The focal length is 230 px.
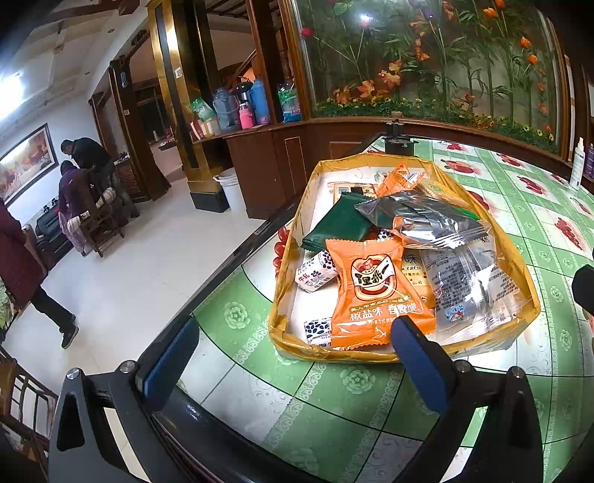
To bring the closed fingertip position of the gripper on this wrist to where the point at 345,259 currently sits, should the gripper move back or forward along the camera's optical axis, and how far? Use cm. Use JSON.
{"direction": "forward", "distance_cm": 3.4}

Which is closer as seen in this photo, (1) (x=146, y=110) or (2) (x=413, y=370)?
(2) (x=413, y=370)

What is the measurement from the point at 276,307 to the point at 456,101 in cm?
151.0

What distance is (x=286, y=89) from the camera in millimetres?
1265

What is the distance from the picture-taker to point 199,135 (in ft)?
5.443

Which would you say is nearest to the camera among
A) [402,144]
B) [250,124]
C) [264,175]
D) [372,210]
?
[372,210]

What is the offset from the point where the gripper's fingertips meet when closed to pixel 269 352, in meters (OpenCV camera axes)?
(-0.018, 0.040, 0.022)

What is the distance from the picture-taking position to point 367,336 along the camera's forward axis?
0.400 feet

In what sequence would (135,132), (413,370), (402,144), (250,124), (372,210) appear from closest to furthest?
(413,370), (372,210), (402,144), (250,124), (135,132)

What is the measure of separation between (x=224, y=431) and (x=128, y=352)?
139.3 cm

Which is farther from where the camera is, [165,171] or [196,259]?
[165,171]

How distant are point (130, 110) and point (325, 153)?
3189mm

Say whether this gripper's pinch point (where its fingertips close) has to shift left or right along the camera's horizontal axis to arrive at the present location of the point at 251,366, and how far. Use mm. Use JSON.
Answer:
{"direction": "left", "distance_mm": 30}

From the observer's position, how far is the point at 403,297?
13.4cm

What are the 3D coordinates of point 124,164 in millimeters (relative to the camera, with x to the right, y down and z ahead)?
(-2813, -1399, 2795)

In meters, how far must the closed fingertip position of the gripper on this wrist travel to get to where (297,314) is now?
0.042

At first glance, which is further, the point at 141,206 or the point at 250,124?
the point at 141,206

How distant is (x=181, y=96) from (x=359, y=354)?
2.254 m

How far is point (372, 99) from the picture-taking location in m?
1.106

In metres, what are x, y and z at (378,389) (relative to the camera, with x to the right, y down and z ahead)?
(0.053, 0.089, 0.119)

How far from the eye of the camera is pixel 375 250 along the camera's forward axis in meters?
0.163

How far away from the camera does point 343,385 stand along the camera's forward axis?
0.127m

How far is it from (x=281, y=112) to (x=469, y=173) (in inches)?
55.07

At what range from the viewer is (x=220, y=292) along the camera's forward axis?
16.0 centimetres

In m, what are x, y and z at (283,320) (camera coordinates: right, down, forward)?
(-0.007, 0.045, 0.139)

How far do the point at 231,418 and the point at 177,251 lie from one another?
1898 millimetres

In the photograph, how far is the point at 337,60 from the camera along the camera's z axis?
104.5 cm
